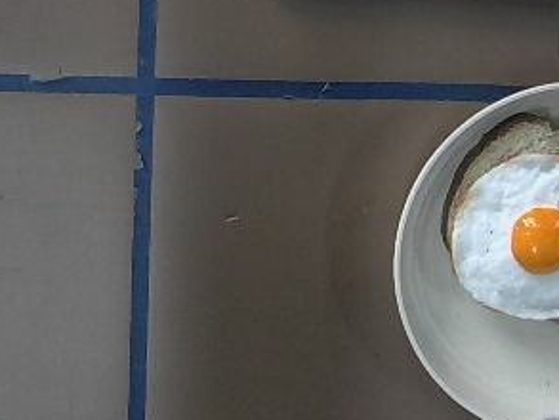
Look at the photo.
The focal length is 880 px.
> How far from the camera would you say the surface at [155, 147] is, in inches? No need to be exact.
about 19 in
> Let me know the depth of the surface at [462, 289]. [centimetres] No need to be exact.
about 53 cm
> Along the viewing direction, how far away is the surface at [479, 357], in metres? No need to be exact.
about 0.53 m
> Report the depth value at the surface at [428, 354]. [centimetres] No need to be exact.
about 51 cm
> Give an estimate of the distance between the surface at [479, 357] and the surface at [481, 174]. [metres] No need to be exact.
about 0.11 m
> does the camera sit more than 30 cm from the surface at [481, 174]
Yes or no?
yes
